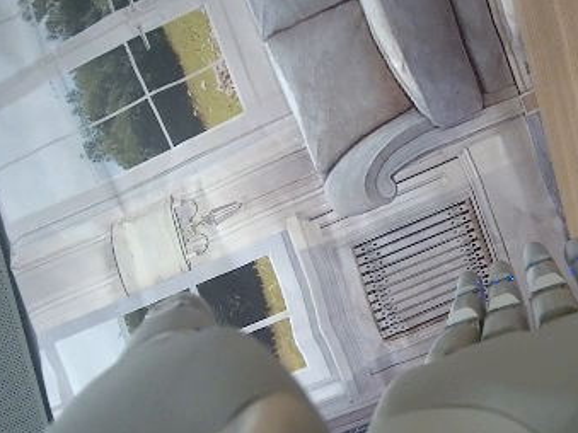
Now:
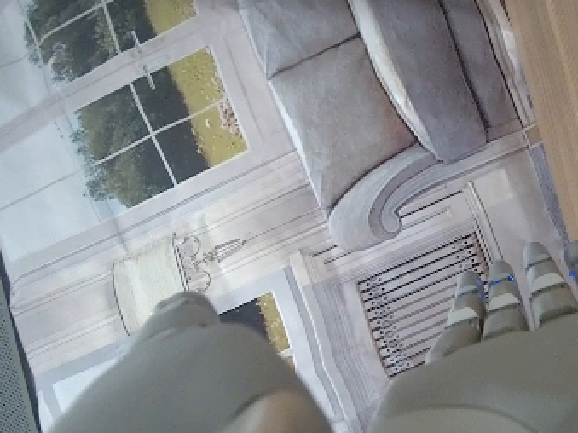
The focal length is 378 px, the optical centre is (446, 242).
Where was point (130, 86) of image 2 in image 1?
[125, 45]
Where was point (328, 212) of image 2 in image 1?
[324, 176]
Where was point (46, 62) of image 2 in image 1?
[40, 20]
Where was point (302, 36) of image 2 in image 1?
out of view
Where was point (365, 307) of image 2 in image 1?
[360, 271]
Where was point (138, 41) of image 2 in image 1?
[132, 0]
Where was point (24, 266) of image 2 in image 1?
[23, 227]
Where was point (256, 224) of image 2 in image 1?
[252, 187]
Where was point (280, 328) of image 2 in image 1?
[277, 290]
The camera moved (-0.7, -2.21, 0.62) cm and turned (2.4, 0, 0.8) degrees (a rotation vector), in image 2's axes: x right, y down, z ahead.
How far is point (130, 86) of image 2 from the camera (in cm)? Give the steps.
Match in image 1: (125, 45)
Lens distortion: small, but non-square pixels can throw off triangulation
Depth: about 54.9 cm
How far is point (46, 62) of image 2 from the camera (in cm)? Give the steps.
Match in image 1: (40, 20)
Lens distortion: small, but non-square pixels can throw off triangulation
Depth: about 56.4 cm
